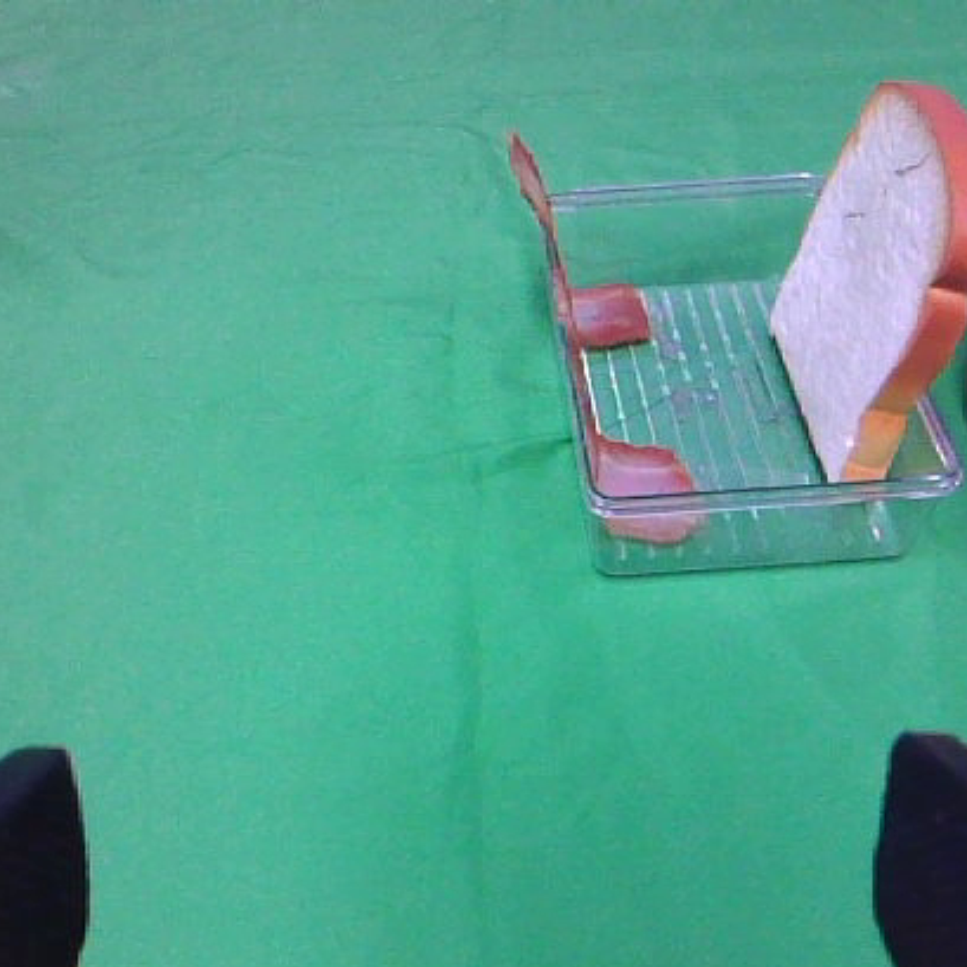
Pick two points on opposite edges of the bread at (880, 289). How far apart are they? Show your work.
True size ≈ 13.8 cm
Edge pixels: (813, 446), (959, 107)
Apparent size = √((959 - 813)² + (446 - 107)²) = 369 px
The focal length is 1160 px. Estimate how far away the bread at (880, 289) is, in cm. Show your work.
Distance from the camera = focal length · true size / apparent size = 1160 · 13.8 / 369 = 43.4 cm
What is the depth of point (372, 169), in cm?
63.0
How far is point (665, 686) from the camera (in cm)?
41.6
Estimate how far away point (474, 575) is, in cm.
45.0
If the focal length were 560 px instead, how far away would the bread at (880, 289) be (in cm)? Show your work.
Distance from the camera = focal length · true size / apparent size = 560 · 13.8 / 369 = 20.9 cm
